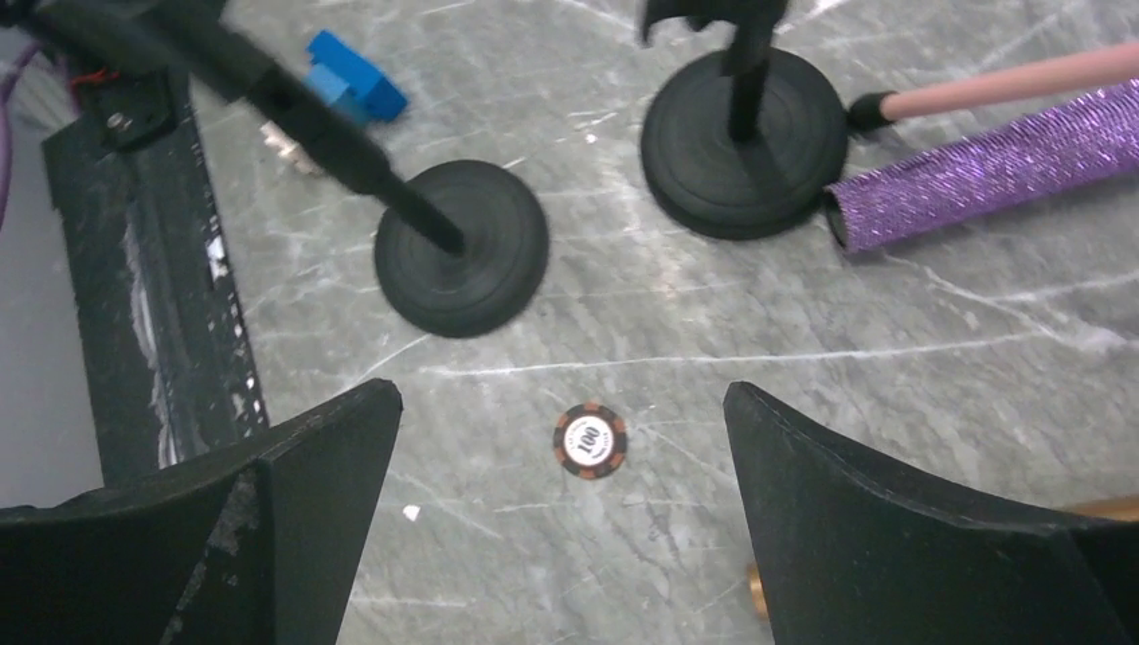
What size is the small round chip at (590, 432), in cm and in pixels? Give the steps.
Actual size: about 4.0 cm
Endpoints: (590, 403), (590, 479)
Size in pixels = 479 - 403 = 76 px
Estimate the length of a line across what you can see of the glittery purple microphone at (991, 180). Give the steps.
Actual size: about 3.7 cm
Endpoints: (979, 135), (1000, 208)
Size in pixels = sqrt((1000 - 979)^2 + (208 - 135)^2) = 76 px
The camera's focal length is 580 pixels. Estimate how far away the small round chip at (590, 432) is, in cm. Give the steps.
Depth = focal length * actual size / size in pixels = 580 * 4.0 / 76 = 30.5 cm
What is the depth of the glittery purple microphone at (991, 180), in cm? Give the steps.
Depth = focal length * actual size / size in pixels = 580 * 3.7 / 76 = 28.2 cm
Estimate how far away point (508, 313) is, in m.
0.338
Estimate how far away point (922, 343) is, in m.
0.294
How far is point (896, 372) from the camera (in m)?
0.294
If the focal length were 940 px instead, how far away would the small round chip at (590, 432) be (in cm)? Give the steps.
Depth = focal length * actual size / size in pixels = 940 * 4.0 / 76 = 49.5 cm
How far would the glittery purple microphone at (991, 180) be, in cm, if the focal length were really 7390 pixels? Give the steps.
Depth = focal length * actual size / size in pixels = 7390 * 3.7 / 76 = 359.8 cm
